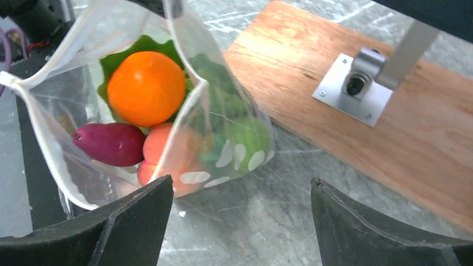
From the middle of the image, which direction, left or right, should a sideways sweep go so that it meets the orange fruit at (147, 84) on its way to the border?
Left

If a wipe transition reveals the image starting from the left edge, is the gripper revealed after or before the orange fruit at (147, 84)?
After

